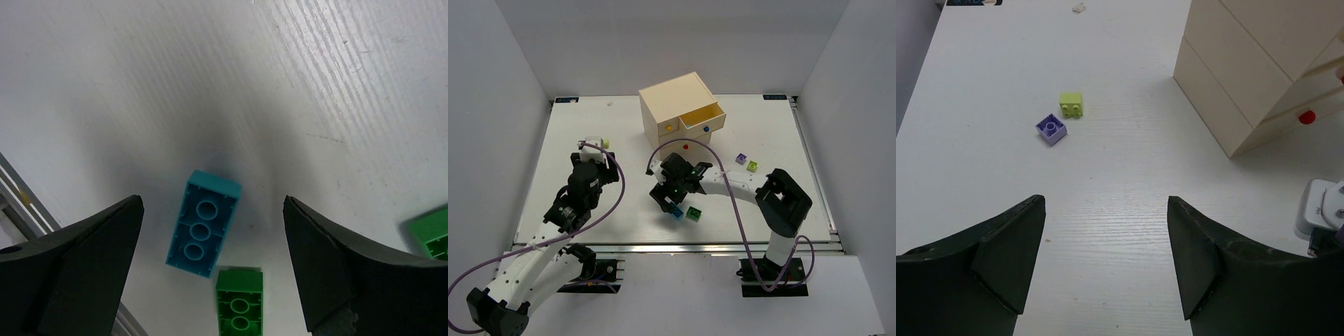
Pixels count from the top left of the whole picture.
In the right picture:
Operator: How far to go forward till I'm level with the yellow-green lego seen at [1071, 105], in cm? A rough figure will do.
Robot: 25 centimetres
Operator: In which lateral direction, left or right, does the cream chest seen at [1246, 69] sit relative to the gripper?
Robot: right
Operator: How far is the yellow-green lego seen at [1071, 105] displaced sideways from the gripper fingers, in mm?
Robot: left by 61 millimetres
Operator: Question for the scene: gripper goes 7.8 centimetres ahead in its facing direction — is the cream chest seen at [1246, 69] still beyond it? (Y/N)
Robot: Y
